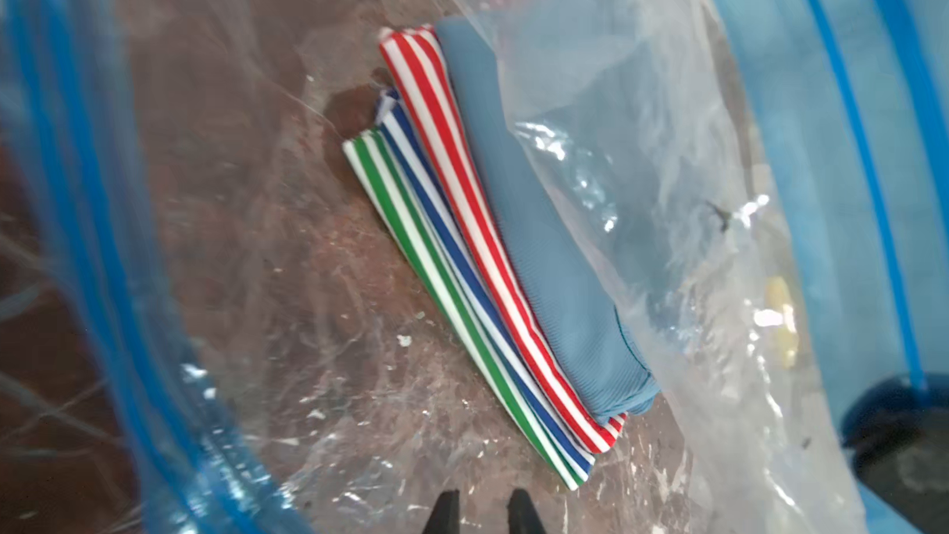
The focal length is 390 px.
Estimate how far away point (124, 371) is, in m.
0.105
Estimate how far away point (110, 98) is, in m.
0.108
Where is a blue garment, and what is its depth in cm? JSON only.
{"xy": [610, 379], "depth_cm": 19.8}
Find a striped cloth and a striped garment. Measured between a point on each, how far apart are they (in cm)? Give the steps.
Striped cloth: pixel (374, 166), depth ≈ 15.2 cm
Striped garment: pixel (393, 122), depth ≈ 15.3 cm
Difference in the image plane ≈ 1.8 cm
Depth difference = 15.3 − 15.2 = 0.1 cm
Straight-line distance = √(difference in the image plane² + depth difference²) = √(1.8² + 0.1²) = 1.8 cm
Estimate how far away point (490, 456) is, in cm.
18.9
